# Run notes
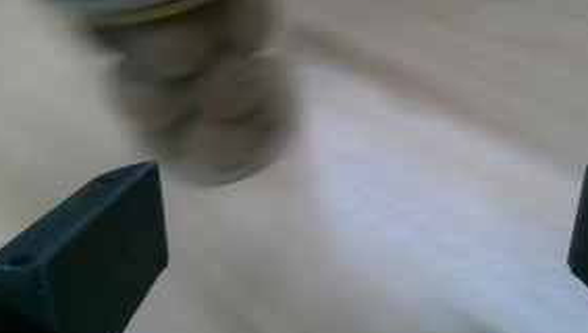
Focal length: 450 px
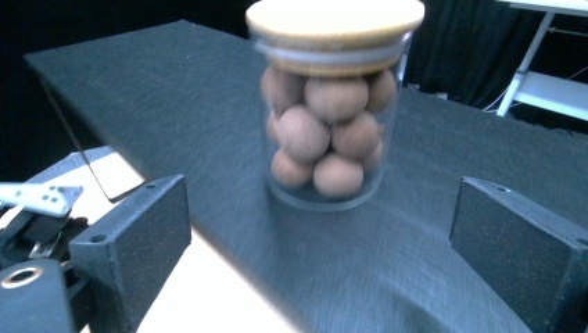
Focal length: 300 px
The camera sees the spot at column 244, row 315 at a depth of 0.31 m.
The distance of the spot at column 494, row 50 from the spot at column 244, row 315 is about 2.34 m.
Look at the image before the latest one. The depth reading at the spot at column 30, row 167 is 0.20 m.
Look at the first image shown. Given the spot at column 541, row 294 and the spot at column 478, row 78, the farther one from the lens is the spot at column 478, row 78.
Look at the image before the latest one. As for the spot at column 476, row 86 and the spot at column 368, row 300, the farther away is the spot at column 476, row 86.
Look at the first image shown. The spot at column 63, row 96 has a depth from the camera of 0.23 m.
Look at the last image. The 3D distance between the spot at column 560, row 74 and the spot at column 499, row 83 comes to 0.32 m.
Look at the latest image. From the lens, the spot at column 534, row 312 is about 0.07 m away.
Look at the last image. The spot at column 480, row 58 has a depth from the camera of 2.03 m.
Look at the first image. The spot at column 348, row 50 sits 0.22 m from the camera.
